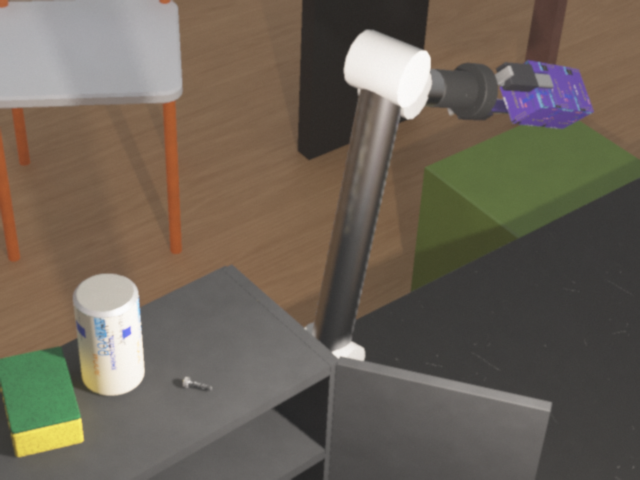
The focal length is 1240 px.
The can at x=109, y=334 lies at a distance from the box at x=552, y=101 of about 84 centimeters.
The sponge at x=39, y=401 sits 126 centimeters from the camera.
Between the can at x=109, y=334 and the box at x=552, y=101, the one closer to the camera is the can.
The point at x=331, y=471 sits 149 centimeters from the camera.
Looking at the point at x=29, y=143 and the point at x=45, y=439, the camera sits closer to the point at x=45, y=439.
